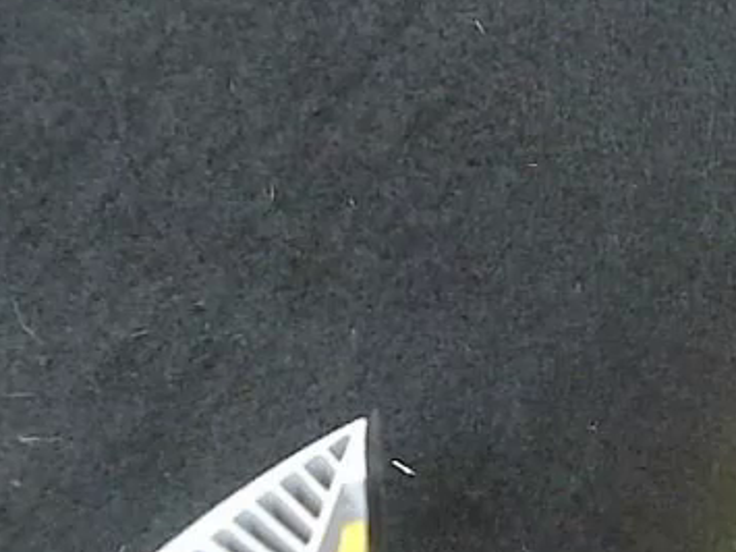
Seen from the camera, the point at (90, 121) lies at a depth of 17 cm.
The distance between the camera and the point at (166, 474) comes out to 16 cm.
Measured in 3D, the distance from the point at (166, 474) to the point at (19, 154) is 6 cm.
The range from the camera to the point at (560, 113) is 20 cm.
The actual distance between the point at (560, 113) and the point at (177, 113) is close to 8 cm.
Relative to the camera, the point at (19, 154) sits at a depth of 17 cm.
In camera coordinates, the point at (538, 499) has a depth of 18 cm.
The point at (616, 272) and the point at (538, 499) sit about 5 cm from each other.
